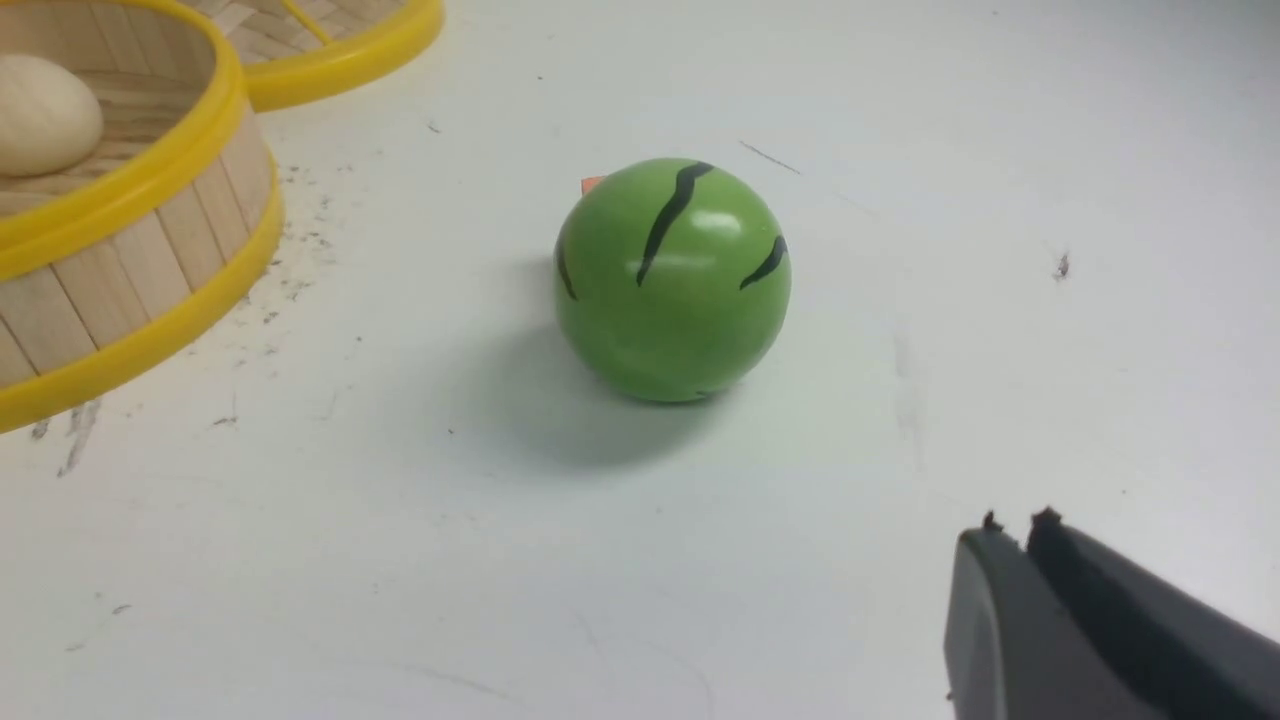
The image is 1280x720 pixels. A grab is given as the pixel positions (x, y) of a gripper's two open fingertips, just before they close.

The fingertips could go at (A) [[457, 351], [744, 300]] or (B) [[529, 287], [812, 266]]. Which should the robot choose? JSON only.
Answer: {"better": "B", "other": "finger_hits_object"}

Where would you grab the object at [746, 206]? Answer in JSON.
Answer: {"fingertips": [[531, 286], [813, 275]]}

